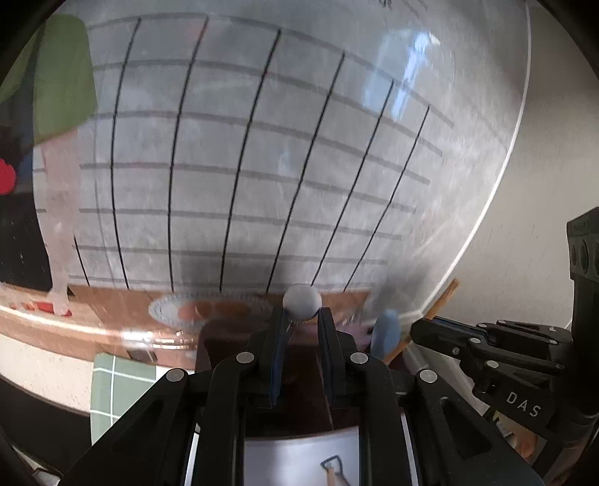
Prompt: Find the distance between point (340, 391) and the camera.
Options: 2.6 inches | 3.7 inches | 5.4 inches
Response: 2.6 inches

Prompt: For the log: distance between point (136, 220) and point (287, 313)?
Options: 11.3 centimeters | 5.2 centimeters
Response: 11.3 centimeters

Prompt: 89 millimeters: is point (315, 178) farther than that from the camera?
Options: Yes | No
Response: Yes

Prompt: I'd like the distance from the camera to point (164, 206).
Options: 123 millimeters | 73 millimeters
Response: 123 millimeters

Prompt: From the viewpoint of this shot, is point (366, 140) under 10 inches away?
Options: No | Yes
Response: Yes

